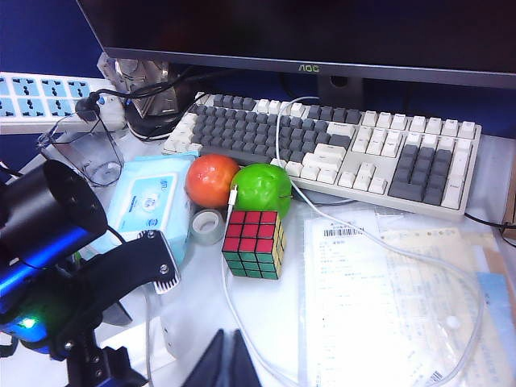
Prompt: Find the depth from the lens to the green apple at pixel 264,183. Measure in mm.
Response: About 441 mm.

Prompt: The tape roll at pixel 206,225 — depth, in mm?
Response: Roughly 497 mm.

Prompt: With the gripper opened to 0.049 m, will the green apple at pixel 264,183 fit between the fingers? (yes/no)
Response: no

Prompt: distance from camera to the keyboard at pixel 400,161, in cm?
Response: Estimated at 46.1 cm.

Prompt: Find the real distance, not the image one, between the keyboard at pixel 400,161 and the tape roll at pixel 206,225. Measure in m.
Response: Around 0.264 m.

